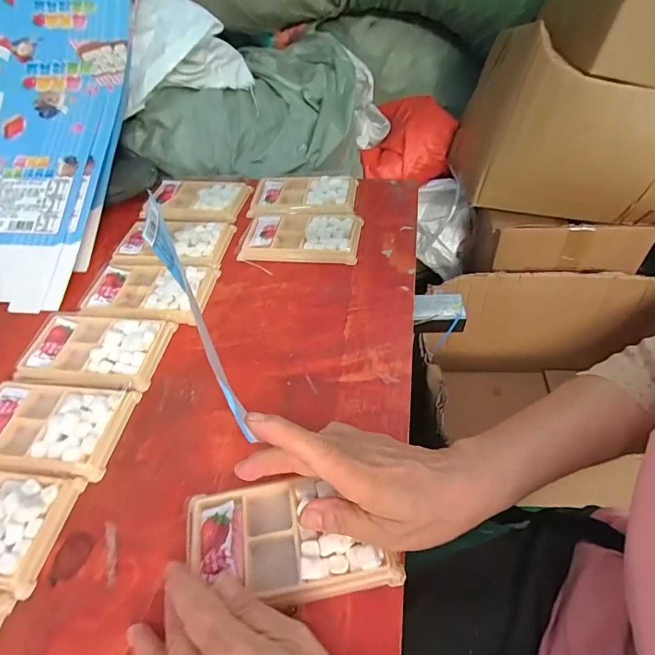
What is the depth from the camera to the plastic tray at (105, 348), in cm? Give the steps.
Edge pixels: (13, 377), (177, 325)
Actual span across the view ~ 16.6 cm
Span in the image = sqrt((177 - 13)**2 + (377 - 325)**2) = 172 px
Focal length ~ 420 px
Depth = focal length * actual span / span in the image = 420 * 16.6 / 172 = 40.5 cm
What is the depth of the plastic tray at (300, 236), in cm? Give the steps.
Edge pixels: (245, 235), (359, 239)
Actual span across the view ~ 13.6 cm
Span in the image = sqrt((359 - 245)**2 + (239 - 235)**2) = 114 px
Depth = focal length * actual span / span in the image = 420 * 13.6 / 114 = 50.1 cm
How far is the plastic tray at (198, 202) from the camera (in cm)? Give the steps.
Edge pixels: (154, 195), (247, 199)
Actual span across the view ~ 12.7 cm
Span in the image = sqrt((247 - 154)**2 + (199 - 195)**2) = 93 px
Depth = focal length * actual span / span in the image = 420 * 12.7 / 93 = 57.4 cm
